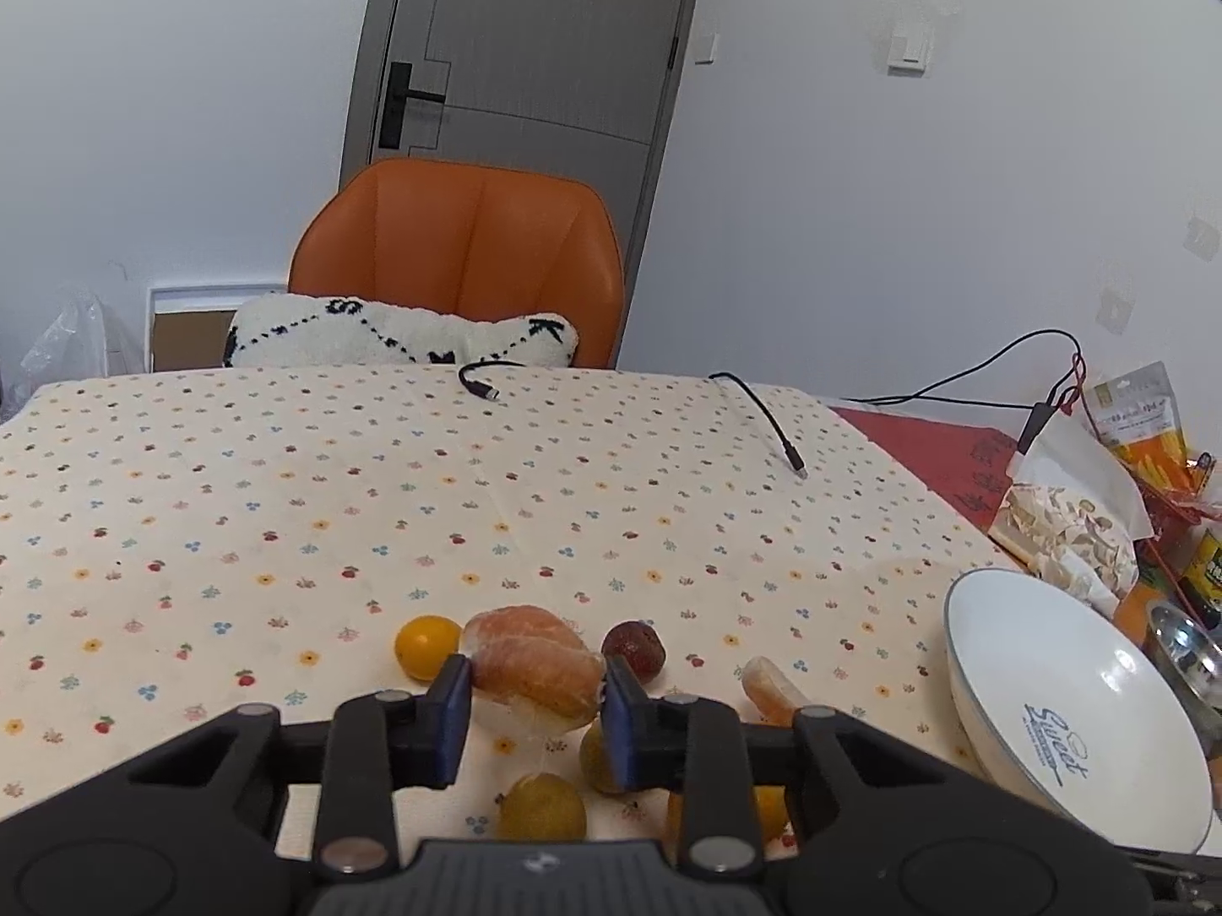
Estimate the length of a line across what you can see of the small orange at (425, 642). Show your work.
Actual size ≈ 2.4 cm
Edges: (403, 671), (445, 618)
Apparent size = √((445 − 403)² + (671 − 618)²) = 68 px
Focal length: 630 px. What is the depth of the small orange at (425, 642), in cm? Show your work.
Distance from the camera = focal length × actual size / apparent size = 630 × 2.4 / 68 = 22.2 cm
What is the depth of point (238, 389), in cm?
39.5
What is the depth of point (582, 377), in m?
0.518
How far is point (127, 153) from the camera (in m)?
1.088
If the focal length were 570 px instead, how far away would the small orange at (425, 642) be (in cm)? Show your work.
Distance from the camera = focal length × actual size / apparent size = 570 × 2.4 / 68 = 20.1 cm
